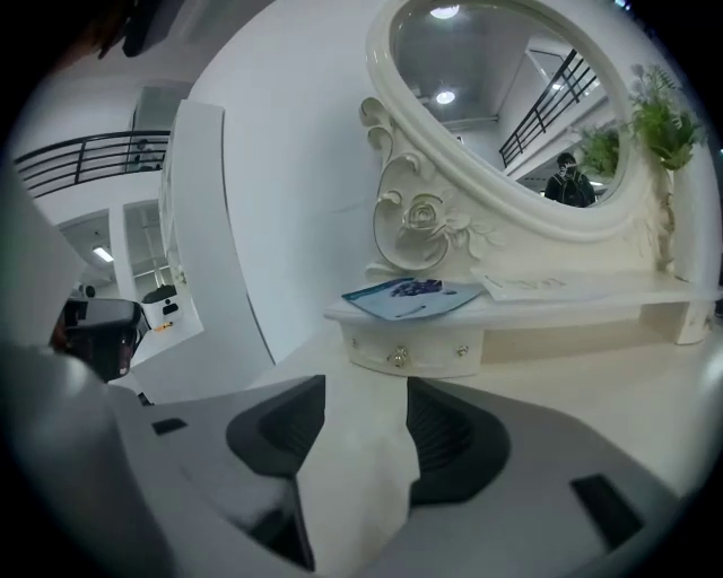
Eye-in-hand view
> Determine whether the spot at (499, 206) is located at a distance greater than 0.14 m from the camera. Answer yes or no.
yes
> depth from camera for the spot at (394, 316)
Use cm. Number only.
14.9
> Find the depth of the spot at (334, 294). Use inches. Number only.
18.2
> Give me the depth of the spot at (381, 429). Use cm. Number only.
15.7
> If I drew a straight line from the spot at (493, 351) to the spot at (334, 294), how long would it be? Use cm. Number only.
37.8
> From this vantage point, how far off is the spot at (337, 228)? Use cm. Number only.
39.5
